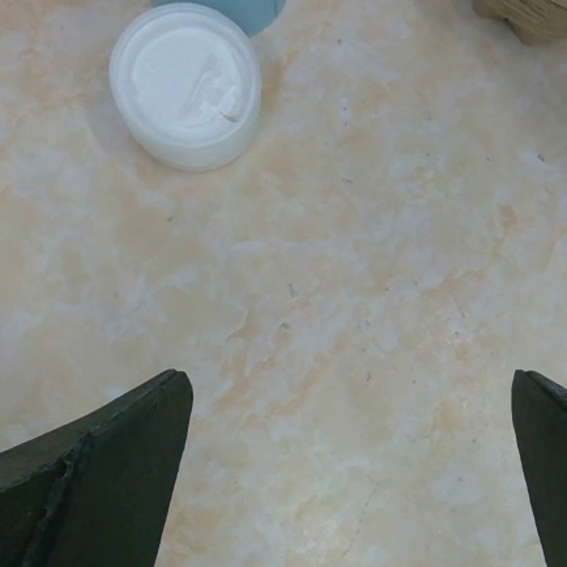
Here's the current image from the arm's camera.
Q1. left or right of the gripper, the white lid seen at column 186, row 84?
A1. It's left for the white lid seen at column 186, row 84.

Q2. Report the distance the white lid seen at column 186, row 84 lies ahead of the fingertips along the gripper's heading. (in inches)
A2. 10.3 in.

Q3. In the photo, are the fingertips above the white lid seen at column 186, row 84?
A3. No.

